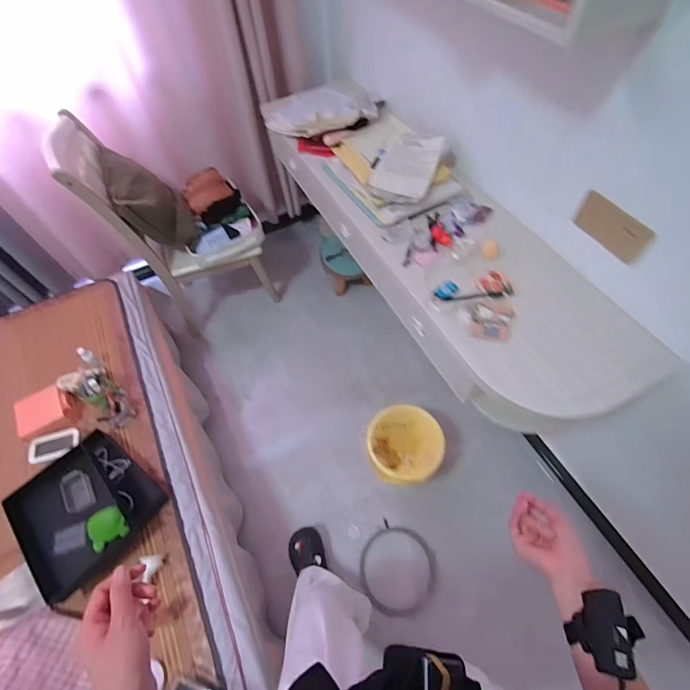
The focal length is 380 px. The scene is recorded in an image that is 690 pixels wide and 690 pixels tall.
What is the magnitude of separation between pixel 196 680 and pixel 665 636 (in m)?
1.362

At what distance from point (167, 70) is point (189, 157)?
0.321m

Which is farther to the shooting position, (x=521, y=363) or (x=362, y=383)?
(x=362, y=383)

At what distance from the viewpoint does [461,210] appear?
113.5cm

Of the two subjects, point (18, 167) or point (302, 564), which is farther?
point (18, 167)

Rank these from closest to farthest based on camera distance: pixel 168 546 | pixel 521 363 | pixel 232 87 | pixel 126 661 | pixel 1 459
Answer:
pixel 126 661 < pixel 521 363 < pixel 168 546 < pixel 1 459 < pixel 232 87

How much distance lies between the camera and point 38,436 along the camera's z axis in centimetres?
109.7

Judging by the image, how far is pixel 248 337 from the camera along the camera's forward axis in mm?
1755

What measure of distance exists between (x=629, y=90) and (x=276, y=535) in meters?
1.632

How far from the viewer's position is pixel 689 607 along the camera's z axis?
1.127 metres

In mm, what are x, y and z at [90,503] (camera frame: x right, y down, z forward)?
(-657, 410, 992)

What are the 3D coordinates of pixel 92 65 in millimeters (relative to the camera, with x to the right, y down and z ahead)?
(-877, -971, 1332)

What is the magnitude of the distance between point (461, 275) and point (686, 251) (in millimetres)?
436

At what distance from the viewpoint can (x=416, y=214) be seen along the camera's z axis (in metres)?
1.107

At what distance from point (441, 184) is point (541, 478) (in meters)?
1.096

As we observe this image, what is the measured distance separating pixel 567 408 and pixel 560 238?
0.472 m

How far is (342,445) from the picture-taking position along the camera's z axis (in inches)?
59.56

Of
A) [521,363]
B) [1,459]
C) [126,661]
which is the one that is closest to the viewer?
[126,661]

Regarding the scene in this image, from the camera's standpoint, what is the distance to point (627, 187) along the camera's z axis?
0.789m

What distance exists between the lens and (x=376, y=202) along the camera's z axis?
1.128 metres

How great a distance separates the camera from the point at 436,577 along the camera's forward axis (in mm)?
1297

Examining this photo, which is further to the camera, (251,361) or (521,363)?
(251,361)

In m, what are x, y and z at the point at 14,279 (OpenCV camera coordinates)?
(-1.377, -0.274, 1.601)
